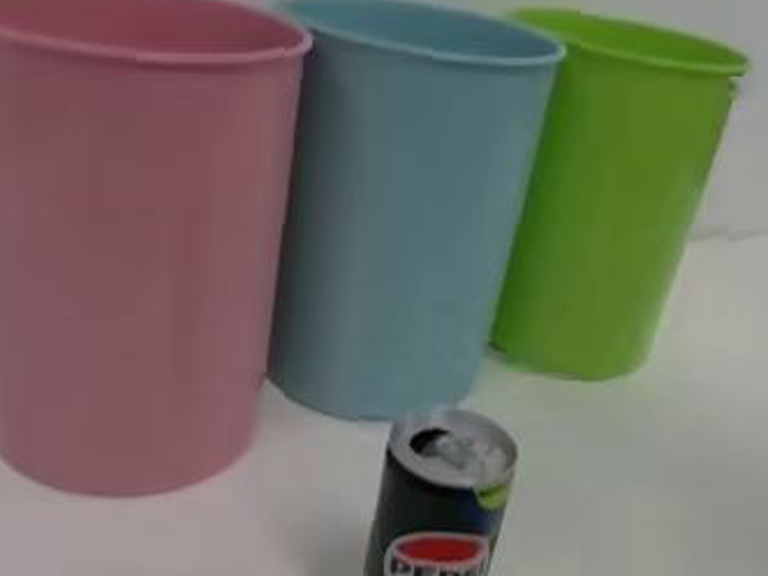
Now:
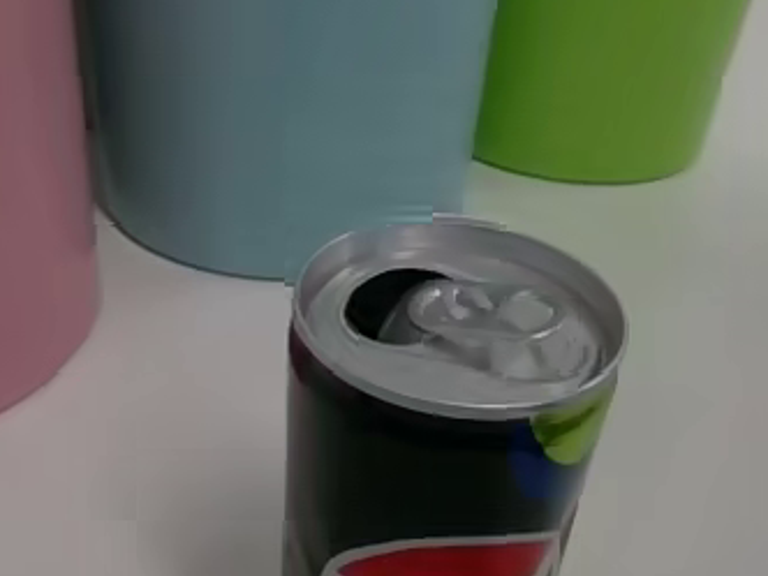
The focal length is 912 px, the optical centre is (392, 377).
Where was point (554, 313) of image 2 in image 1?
[490, 449]
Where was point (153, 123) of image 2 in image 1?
[303, 328]
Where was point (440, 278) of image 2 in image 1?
[448, 433]
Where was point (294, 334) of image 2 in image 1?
[389, 448]
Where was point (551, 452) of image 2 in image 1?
[481, 502]
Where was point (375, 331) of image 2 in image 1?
[420, 451]
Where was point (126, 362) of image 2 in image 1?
[275, 460]
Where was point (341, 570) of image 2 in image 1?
[396, 546]
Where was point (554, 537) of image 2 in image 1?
[484, 541]
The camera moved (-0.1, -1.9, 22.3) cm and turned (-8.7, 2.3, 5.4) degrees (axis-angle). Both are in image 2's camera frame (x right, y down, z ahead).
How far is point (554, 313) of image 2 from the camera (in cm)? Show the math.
Match in image 1: (490, 449)
Lens distortion: small
Without the rotation = (490, 449) rotated by (8.7, -2.3, -5.4) degrees = (453, 303)
Shift in x = 453 - 554 = -101 px
Pixels from centre = 453 - 392 = 61 px
Depth = (focal length * move right - pixels from centre * move ahead) / shift = (912 * (-0.1) - 61 * 22.3) / (-101) = (-91.2 - 1360.3) / (-101) = -1451.5 / (-101) = 14.4 cm
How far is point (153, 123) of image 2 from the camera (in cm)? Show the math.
Match in image 1: (303, 328)
Lens distortion: small
Without the rotation = (303, 328) rotated by (8.7, -2.3, -5.4) degrees = (253, 197)
Shift in x = 253 - 153 = 100 px
Pixels from centre = 253 - 392 = -139 px
Depth = (focal length * move right - pixels from centre * move ahead) / shift = (912 * (-0.1) - (-139) * 22.3) / 100 = (-91.2 - (-3099.7)) / 100 = 3008.5 / 100 = 30.1 cm
